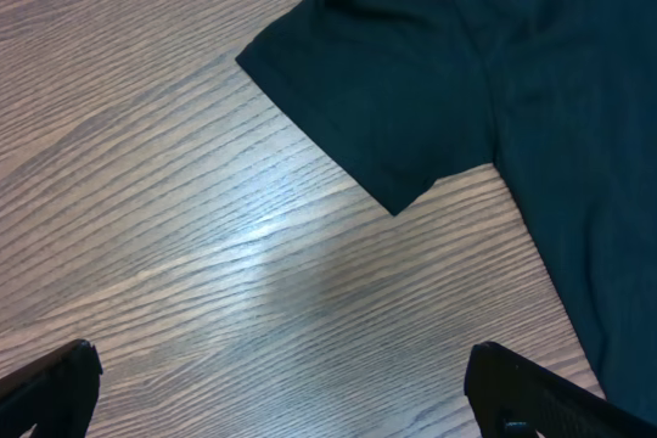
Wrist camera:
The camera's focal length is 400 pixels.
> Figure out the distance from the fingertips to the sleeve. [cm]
23.1 cm
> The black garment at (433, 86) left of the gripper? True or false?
False
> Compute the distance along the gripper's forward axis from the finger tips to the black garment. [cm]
21.0 cm
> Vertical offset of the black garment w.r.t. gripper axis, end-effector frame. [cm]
4.1 cm up
